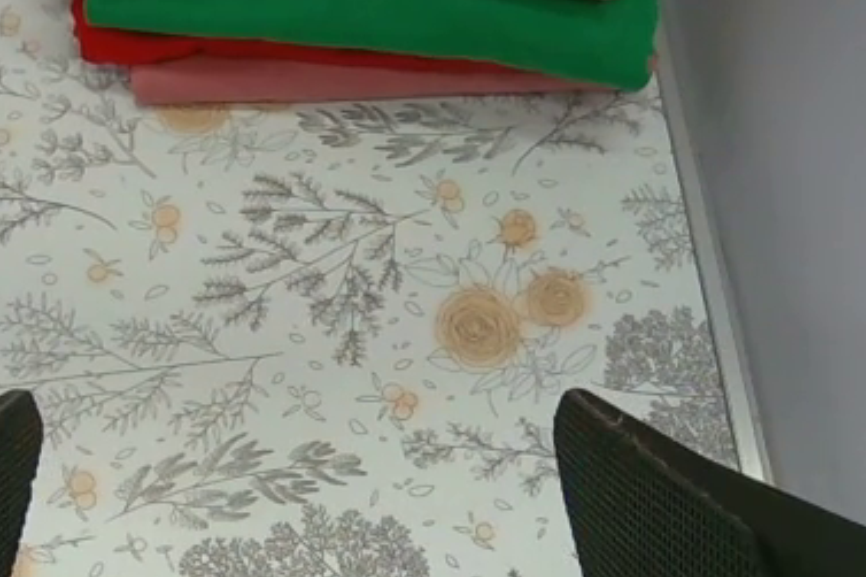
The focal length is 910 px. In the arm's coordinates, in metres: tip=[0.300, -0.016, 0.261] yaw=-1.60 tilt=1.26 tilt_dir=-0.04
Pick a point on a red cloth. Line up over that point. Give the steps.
Red cloth: at (102, 44)
Spot straight below the gripper: (283, 565)
Error right in the picture ≈ -0.091 m
Error up in the picture ≈ 0.231 m
Picture right, in the arm's axes = (cos(yaw), sin(yaw)) = (cos(-1.60), sin(-1.60)) = (-0.029, -1.000)
Picture up, in the arm's axes = (-sin(yaw), cos(yaw)) = (1.000, -0.029)
Move = error right × picture right + error up × picture up = -0.091 × (-0.029, -1.000) + 0.231 × (1.000, -0.029) = (0.234, 0.084) m
Goal = tip + move = (0.300, -0.016) + (0.234, 0.084) = (0.534, 0.068) m
Length of the move = √(0.234² + 0.084²) = 0.249 m
Lined up before moving (within 0.02 m)? 0.249 ≥ 0.02, so no
